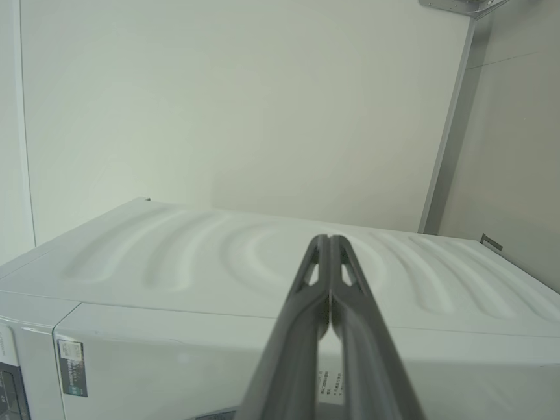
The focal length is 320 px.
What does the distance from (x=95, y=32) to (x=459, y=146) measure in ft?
3.457

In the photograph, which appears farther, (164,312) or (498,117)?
(498,117)

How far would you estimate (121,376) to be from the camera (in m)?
0.311

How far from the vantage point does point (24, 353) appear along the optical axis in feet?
1.013

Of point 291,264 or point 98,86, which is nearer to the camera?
point 291,264

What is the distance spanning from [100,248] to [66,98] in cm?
63.2

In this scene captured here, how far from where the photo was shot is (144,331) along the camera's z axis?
315 millimetres

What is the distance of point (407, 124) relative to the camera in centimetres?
92.5

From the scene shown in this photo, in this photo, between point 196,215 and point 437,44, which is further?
point 437,44

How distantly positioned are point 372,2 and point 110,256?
87.9 centimetres

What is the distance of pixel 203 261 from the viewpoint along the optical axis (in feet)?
1.616

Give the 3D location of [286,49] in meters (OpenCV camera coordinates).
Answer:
(0.018, -0.427, 0.902)

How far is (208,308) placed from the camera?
0.367 meters

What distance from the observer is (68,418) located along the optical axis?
32.3 centimetres

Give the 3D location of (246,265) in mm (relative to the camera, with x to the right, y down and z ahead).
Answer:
(-52, 85, 493)

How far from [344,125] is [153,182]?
572mm

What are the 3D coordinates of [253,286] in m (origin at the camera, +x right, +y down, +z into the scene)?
(-0.036, 0.102, 0.425)

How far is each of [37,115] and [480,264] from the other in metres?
1.165

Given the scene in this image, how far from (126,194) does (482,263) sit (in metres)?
0.946

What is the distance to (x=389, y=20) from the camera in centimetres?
87.8

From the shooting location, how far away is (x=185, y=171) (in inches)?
38.12

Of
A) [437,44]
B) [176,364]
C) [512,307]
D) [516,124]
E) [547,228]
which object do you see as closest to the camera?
[176,364]

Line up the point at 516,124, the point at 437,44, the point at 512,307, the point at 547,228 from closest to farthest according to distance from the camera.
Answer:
the point at 512,307
the point at 547,228
the point at 516,124
the point at 437,44
